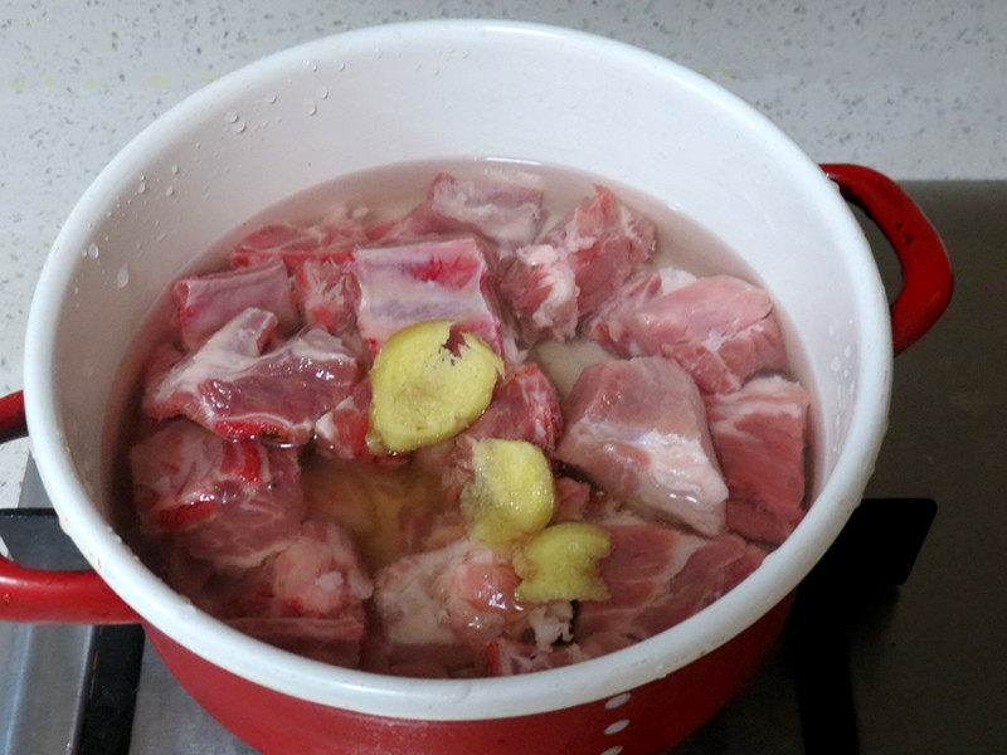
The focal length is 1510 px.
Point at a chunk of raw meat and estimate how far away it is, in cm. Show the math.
Position in the image: (257, 381)
Opposite edges: (144, 397), (358, 371)
Apparent size = √((358 - 144)² + (397 - 371)²) = 216 px
Real size ≈ 6.5 cm
Distance from the camera = focal length · real size / apparent size = 1510 · 6.5 / 216 = 45.4 cm
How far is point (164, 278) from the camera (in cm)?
47.5
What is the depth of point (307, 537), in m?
0.43
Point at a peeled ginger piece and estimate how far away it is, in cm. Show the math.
Position in the image: (429, 384)
Opposite edges: (374, 432), (481, 339)
Apparent size = √((481 - 374)² + (432 - 339)²) = 142 px
Real size ≈ 4.2 cm
Distance from the camera = focal length · real size / apparent size = 1510 · 4.2 / 142 = 44.7 cm
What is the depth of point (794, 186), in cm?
43.1
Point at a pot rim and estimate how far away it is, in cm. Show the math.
Position in the image: (453, 692)
Opposite edges: (38, 453), (881, 428)
Apparent size = √((881 - 38)² + (453 - 428)²) = 843 px
Real size ≈ 19.9 cm
Distance from the camera = focal length · real size / apparent size = 1510 · 19.9 / 843 = 35.6 cm
